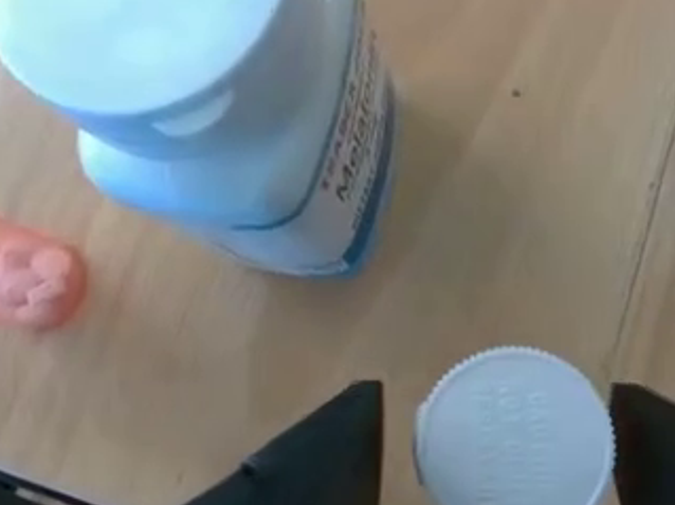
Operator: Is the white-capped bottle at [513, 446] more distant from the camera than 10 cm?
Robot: no
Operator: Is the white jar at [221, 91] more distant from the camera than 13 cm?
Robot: no
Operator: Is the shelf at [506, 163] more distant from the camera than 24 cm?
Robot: no
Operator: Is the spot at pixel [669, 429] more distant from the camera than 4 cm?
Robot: yes
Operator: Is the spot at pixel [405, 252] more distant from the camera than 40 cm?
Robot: no
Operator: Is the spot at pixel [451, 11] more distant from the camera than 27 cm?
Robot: no
